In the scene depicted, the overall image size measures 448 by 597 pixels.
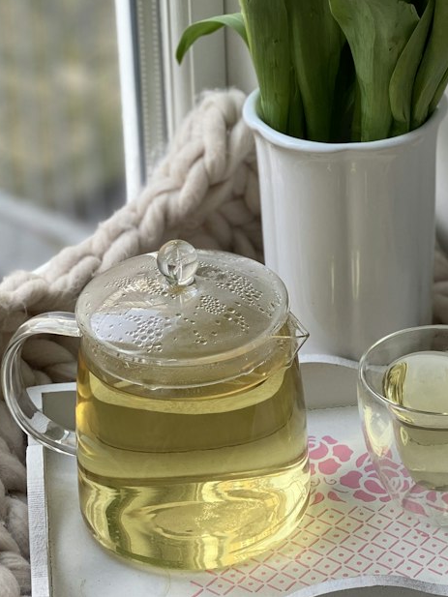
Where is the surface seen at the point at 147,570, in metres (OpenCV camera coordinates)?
(-0.04, 0.14, 0.71)

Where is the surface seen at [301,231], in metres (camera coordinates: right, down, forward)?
(0.04, -0.04, 0.80)

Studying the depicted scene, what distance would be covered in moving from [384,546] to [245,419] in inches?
4.2

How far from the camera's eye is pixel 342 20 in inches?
27.9

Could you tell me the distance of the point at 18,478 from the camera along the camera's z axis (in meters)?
0.77

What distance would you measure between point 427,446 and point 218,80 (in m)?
0.40

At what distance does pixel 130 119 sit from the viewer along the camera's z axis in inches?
40.8

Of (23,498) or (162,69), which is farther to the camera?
(162,69)

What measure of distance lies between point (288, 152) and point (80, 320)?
0.16 metres

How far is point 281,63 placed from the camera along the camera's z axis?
76cm

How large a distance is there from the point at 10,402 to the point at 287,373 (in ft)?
0.48

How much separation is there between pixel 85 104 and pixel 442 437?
1638 mm

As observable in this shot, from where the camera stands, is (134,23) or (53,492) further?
(134,23)

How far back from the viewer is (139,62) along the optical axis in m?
0.99

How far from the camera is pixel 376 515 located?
74 cm

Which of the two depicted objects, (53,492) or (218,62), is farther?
(218,62)

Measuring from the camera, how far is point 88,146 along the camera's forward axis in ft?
7.46

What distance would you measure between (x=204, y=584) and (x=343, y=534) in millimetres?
80

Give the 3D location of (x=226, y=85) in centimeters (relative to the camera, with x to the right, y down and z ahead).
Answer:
(0, -16, 102)

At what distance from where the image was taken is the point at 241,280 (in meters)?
0.71

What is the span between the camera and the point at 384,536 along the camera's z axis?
2.38 ft
